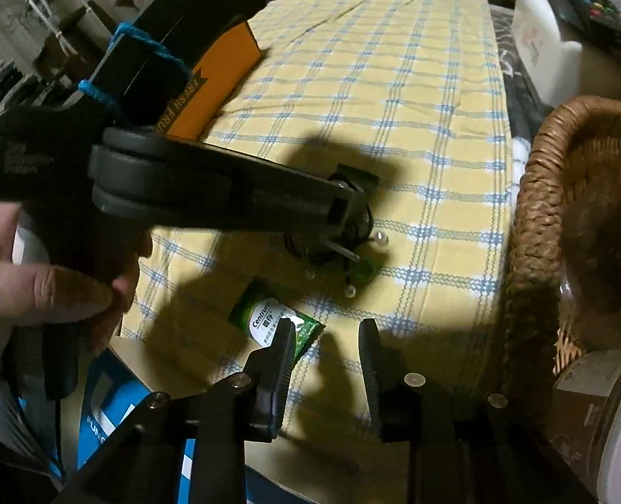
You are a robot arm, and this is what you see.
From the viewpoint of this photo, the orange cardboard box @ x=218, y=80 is 25.0 cm away.
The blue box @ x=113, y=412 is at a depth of 11.2 cm.
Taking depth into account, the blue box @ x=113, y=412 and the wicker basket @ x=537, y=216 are 22.8 cm apart.
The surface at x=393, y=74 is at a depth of 22.1 cm.
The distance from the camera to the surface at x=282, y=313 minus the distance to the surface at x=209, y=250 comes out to -3.8 cm.
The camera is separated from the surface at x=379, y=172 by 18.6 cm.
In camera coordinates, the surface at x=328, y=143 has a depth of 20.9 cm.
